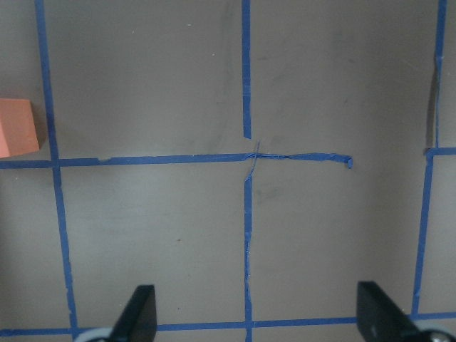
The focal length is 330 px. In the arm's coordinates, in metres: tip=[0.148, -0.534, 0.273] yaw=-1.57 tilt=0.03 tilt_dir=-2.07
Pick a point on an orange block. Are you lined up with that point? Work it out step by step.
Orange block: at (18, 133)
Going straight down, the gripper lands at: (234, 191)
Gap right in the picture ~ -0.247 m
Gap up in the picture ~ 0.081 m
Picture right, in the arm's axes = (cos(yaw), sin(yaw)) = (cos(-1.57), sin(-1.57)) = (0.001, -1.000)
Picture up, in the arm's axes = (-sin(yaw), cos(yaw)) = (1.000, 0.001)
Move = gap right * picture right + gap up * picture up = -0.247 * (0.001, -1.000) + 0.081 * (1.000, 0.001) = (0.081, 0.247) m
Goal = tip + move = (0.148, -0.534) + (0.081, 0.247) = (0.229, -0.287) m
Length of the move = sqrt(0.081**2 + 0.247**2) = 0.260 m
Lined up (within 0.02 m)? 0.260 >= 0.02, so no
